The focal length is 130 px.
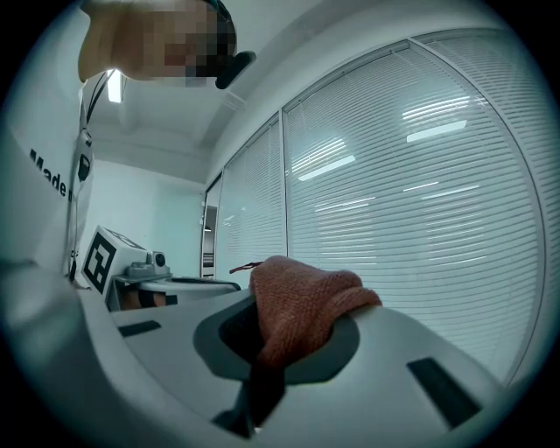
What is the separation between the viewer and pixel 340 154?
537mm

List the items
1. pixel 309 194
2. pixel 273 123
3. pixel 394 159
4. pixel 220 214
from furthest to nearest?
pixel 220 214
pixel 273 123
pixel 309 194
pixel 394 159

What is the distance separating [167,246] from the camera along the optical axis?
1645mm

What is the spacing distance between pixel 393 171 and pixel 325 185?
29.0 cm

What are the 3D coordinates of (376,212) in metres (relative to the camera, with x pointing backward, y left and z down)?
(-0.414, -0.346, -0.033)

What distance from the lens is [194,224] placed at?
77.83 inches

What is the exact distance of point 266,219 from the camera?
831mm

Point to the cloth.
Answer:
(302, 302)

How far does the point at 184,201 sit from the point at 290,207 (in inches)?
80.87

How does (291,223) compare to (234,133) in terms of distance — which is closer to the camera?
(291,223)

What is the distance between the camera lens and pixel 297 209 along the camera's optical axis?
2.204ft

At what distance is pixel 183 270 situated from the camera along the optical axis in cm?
174.5

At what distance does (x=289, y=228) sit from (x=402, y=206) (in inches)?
19.90

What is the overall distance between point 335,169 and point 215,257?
4.631 feet

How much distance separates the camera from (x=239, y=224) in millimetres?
1068

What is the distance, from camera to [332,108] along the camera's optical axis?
58.0 cm

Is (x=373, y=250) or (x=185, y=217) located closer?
(x=373, y=250)

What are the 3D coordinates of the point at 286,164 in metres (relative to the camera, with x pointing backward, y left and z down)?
(-0.768, -0.037, -0.350)
